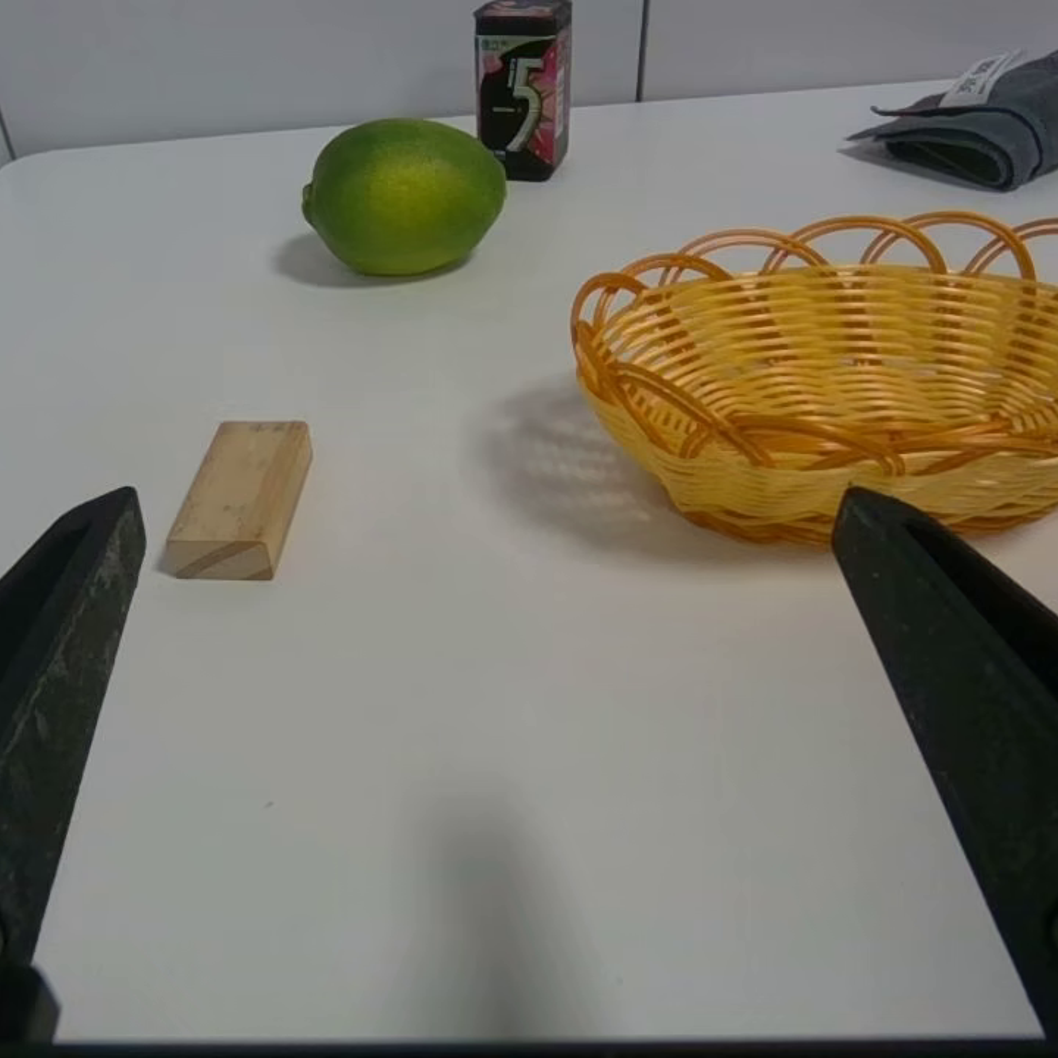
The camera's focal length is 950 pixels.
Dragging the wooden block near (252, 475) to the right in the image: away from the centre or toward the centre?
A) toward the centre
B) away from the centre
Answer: A
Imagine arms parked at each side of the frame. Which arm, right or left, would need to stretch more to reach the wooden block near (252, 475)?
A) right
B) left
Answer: A
